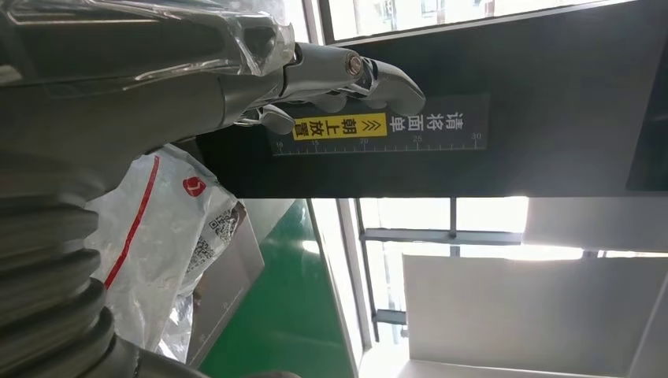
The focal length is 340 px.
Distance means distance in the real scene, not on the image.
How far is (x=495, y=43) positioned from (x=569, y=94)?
64mm

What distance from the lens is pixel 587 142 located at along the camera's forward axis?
249 mm

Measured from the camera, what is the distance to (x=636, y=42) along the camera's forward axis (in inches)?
8.40

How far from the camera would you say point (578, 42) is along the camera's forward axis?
0.728 ft

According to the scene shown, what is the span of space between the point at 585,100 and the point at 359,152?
173mm

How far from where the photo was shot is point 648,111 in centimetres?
22.9

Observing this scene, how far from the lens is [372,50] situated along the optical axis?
0.26 meters

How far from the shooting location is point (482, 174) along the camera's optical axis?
0.28 meters

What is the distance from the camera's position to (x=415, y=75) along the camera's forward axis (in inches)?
10.36

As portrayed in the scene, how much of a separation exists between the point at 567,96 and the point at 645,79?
0.142 ft

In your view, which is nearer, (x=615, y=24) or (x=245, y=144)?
(x=615, y=24)

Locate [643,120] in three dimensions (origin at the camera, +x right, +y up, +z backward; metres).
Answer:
(0.213, 0.050, -0.232)

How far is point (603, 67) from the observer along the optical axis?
0.22m

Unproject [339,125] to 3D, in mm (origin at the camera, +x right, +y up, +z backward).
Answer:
(3, 59, -302)

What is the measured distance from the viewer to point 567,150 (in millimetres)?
256

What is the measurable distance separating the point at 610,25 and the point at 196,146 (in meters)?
0.36

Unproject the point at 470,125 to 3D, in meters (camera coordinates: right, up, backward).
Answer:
(0.107, 0.053, -0.269)

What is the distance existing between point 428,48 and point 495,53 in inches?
1.85

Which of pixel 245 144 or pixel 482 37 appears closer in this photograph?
pixel 482 37

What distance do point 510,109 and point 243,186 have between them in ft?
0.86
